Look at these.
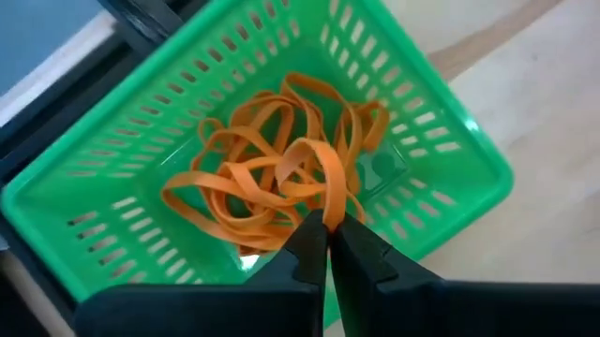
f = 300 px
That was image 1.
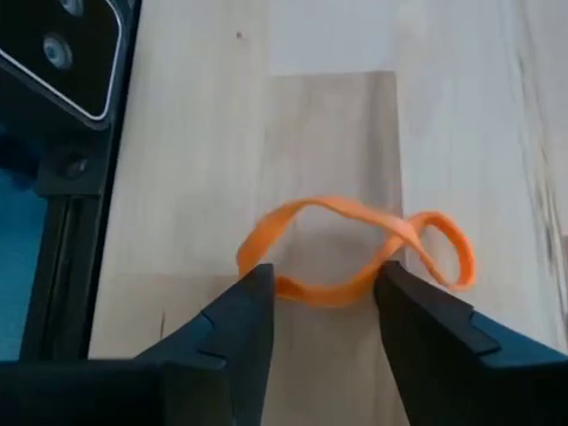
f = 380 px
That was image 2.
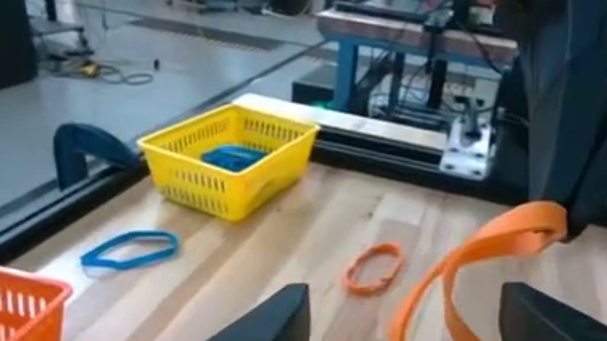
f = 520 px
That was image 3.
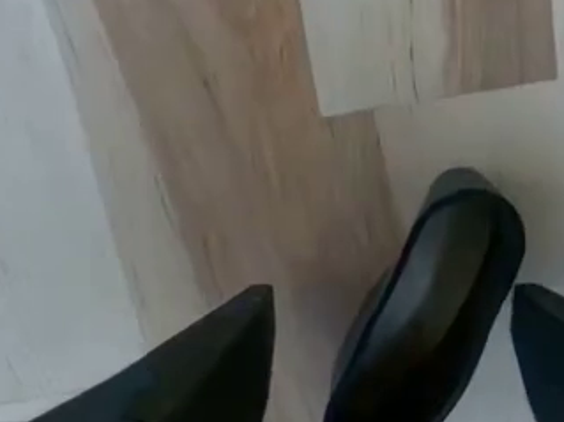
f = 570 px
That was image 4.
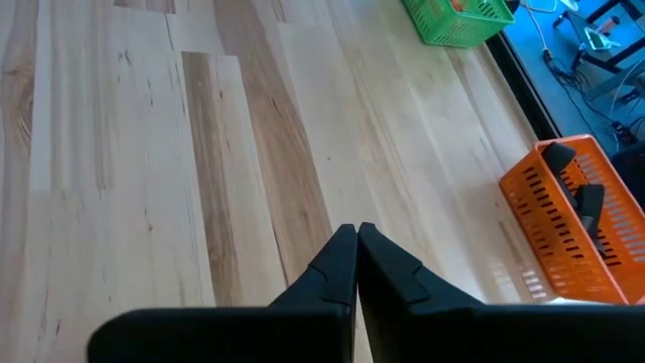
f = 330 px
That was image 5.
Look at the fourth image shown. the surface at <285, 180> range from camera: 11.0 centimeters
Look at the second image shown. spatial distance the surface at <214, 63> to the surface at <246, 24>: 1.8 centimeters
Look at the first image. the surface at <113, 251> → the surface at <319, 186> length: 9.5 centimeters
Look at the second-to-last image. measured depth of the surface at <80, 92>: 11.0 centimeters
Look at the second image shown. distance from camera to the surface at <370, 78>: 12.1 centimeters
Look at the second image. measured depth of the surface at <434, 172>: 11.1 centimeters
